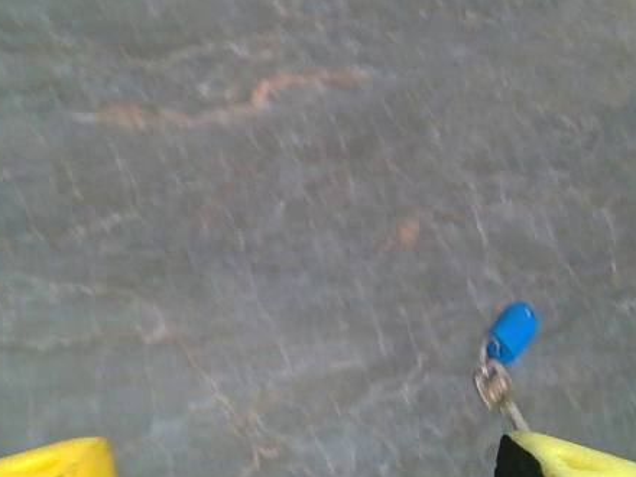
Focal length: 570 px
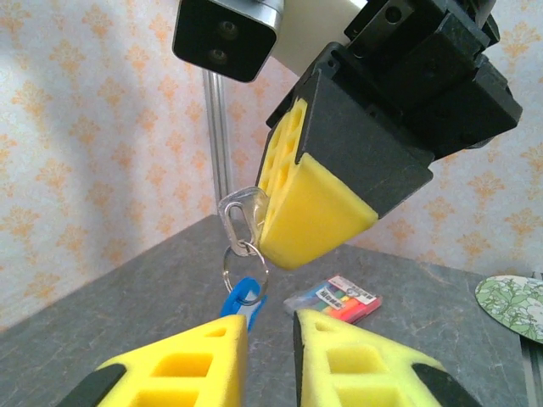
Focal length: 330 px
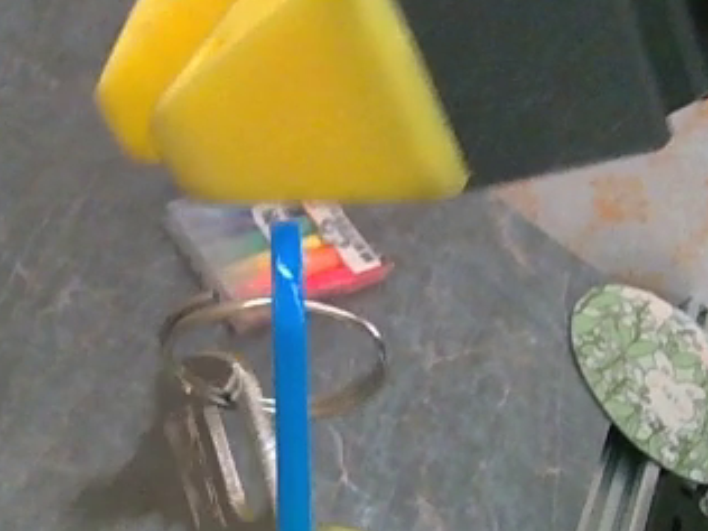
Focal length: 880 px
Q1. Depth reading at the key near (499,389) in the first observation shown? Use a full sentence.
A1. Judging by eye, the key near (499,389) in the first observation shown is 326 millimetres from the camera.

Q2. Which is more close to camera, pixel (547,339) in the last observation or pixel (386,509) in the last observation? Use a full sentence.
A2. Out of pixel (547,339) in the last observation and pixel (386,509) in the last observation, closest to the camera is pixel (386,509) in the last observation.

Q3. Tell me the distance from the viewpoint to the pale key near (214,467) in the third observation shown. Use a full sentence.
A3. The depth at the pale key near (214,467) in the third observation shown is 470 millimetres.

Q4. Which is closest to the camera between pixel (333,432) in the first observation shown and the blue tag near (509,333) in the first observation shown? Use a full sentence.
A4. Of pixel (333,432) in the first observation shown and the blue tag near (509,333) in the first observation shown, the lower depth value goes to pixel (333,432) in the first observation shown.

